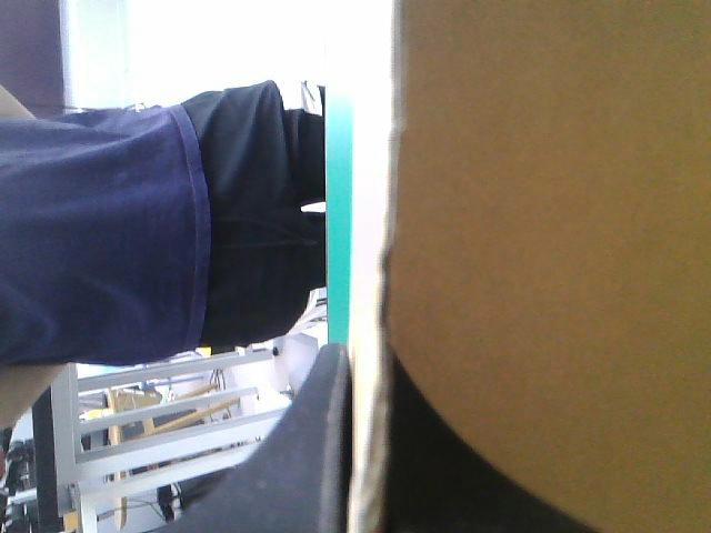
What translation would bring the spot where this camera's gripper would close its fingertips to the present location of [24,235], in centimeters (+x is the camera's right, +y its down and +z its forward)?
(-38.0, -3.5, 52.3)

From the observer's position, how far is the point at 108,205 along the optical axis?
2.194 ft

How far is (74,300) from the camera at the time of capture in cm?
66.6

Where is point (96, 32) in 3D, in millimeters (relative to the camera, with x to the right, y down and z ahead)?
(-2054, -1665, 4466)

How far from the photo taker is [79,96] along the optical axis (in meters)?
4.420

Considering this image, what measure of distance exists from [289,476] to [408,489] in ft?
0.050

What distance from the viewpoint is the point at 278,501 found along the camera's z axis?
0.211ft

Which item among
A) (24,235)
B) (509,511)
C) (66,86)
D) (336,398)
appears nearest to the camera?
(509,511)

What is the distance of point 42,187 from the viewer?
660 mm

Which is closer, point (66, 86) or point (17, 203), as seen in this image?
point (17, 203)

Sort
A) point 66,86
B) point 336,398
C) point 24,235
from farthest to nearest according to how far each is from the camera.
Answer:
point 66,86, point 24,235, point 336,398

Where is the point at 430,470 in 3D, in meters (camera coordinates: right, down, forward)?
(0.010, 0.030, 0.071)

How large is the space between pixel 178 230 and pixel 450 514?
2.209 feet

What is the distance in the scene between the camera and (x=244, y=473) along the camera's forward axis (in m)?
0.072

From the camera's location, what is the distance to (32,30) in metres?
4.318

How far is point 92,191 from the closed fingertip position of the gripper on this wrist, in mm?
642

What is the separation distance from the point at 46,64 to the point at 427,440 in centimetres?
511.5

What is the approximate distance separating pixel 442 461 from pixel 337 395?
0.081 feet

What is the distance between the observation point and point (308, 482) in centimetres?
6.9

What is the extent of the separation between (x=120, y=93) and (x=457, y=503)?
5.011m

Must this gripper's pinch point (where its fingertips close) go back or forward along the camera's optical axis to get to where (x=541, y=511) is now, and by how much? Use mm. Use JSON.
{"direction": "back", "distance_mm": 59}

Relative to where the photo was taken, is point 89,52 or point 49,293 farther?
point 89,52

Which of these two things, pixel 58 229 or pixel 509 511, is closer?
pixel 509 511

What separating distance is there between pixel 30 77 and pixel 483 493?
511.3 centimetres

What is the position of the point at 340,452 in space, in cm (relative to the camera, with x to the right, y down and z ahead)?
(-0.2, 3.0, 7.8)

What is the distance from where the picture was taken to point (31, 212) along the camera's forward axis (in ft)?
2.124
